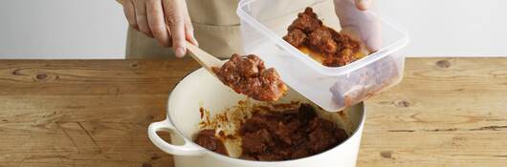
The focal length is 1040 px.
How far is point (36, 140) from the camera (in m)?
1.439
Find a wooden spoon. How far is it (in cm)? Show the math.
Location: (204, 57)
Opposite edges: (187, 46), (219, 67)
Size in pixels = √((219 − 187)² + (67 − 46)²) = 38 px
True size ≈ 5.1 cm
Distance from the camera = focal length × true size ÷ size in pixels = 1040 × 5.1 ÷ 38 = 139.6 cm
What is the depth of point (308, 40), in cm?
136.5
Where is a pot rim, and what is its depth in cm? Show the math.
Location: (250, 161)
Opposite edges: (165, 119), (347, 142)
Size in pixels = √((347 − 165)² + (142 − 119)²) = 183 px
True size ≈ 21.4 cm
Distance from the camera = focal length × true size ÷ size in pixels = 1040 × 21.4 ÷ 183 = 121.6 cm
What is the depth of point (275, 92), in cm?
130.7
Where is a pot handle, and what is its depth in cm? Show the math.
Location: (168, 146)
Opposite edges: (148, 127), (200, 155)
Size in pixels = √((200 − 148)² + (155 − 127)²) = 59 px
True size ≈ 7.0 cm
Distance from the camera = focal length × true size ÷ size in pixels = 1040 × 7.0 ÷ 59 = 123.4 cm
